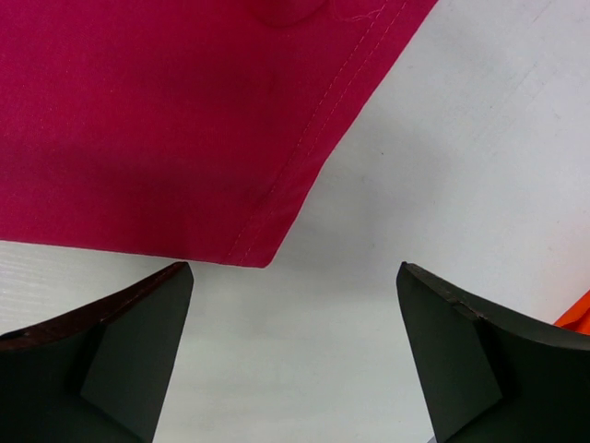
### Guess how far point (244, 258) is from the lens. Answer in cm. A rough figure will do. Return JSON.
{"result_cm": 16}

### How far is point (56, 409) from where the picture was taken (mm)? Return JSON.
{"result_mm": 68}

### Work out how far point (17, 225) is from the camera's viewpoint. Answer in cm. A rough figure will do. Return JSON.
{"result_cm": 13}

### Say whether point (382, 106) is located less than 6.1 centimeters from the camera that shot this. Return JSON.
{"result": false}

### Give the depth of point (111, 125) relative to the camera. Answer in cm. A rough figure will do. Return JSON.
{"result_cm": 12}

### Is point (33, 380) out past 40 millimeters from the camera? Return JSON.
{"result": true}

